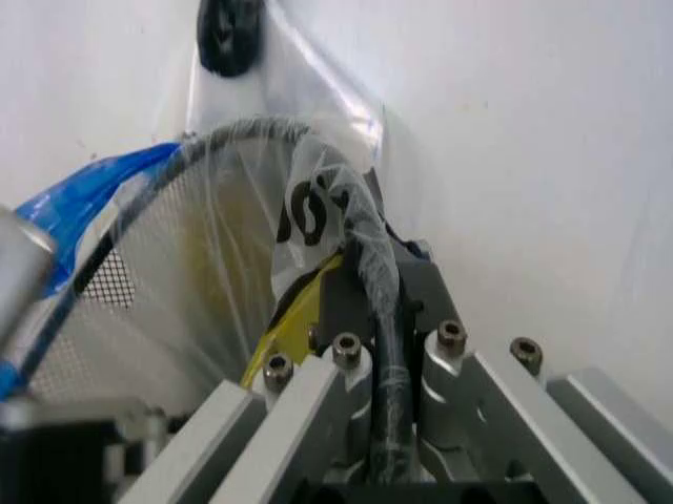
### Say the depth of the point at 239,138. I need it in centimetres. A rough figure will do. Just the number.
16

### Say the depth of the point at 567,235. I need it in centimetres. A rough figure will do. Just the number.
33

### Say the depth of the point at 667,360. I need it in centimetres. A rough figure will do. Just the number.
34

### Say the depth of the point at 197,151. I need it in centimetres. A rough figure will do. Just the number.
17

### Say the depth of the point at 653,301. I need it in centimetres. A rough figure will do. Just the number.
33

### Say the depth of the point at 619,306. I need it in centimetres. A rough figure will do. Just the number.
34

